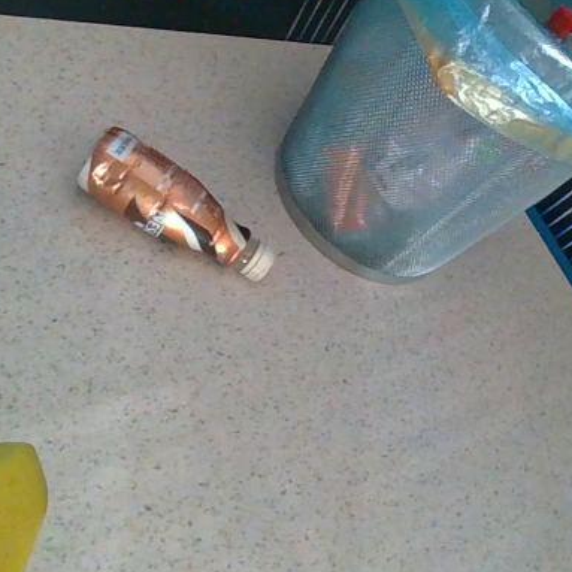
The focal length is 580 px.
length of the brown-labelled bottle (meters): 0.162
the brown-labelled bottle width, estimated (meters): 0.055
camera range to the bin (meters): 0.466
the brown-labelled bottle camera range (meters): 0.442
